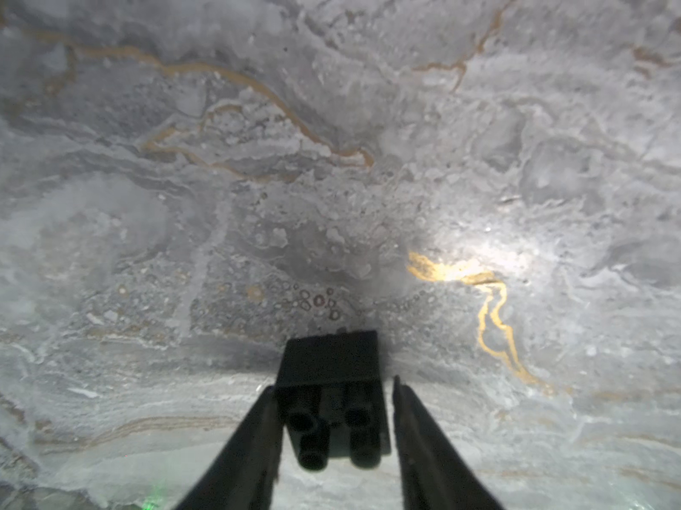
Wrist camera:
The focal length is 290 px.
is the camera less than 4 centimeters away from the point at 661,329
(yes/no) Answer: No.
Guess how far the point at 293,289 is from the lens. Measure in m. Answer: It's roughly 0.093 meters from the lens.
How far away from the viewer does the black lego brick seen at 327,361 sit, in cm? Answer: Looks like 9.0 centimeters.
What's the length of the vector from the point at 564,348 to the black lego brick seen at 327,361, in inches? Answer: Best guess: 3.1 inches.
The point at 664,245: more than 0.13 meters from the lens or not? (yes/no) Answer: No.
